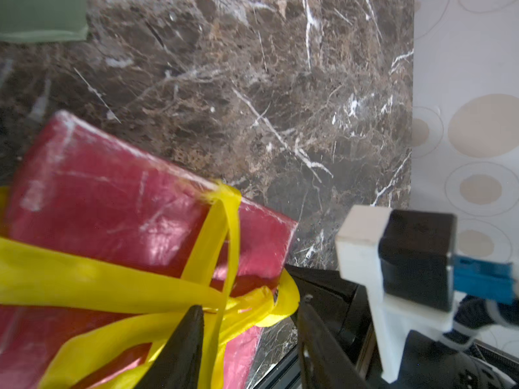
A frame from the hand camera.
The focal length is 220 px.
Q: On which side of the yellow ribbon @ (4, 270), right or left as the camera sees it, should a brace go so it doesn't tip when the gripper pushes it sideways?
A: left
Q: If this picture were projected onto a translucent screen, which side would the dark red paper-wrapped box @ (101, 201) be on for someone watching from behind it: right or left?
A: right
